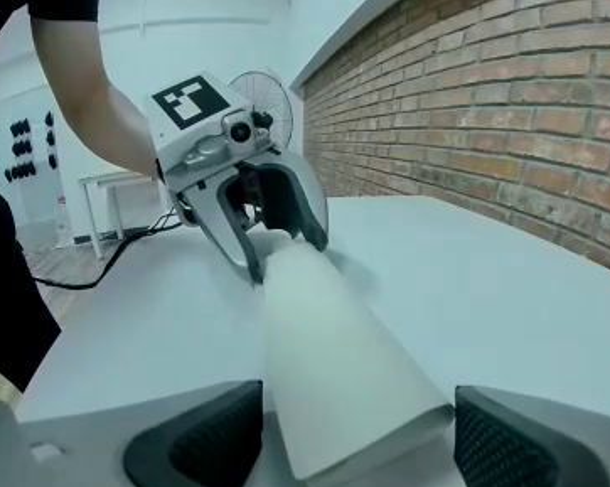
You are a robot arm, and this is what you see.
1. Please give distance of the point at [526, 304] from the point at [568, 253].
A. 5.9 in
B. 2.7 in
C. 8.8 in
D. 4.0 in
C
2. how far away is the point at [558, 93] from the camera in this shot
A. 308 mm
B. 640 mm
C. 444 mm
A
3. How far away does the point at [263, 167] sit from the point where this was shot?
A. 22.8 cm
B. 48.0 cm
A
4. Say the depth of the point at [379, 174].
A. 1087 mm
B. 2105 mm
A
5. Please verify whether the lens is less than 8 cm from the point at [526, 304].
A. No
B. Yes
A
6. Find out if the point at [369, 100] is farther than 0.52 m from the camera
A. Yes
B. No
A
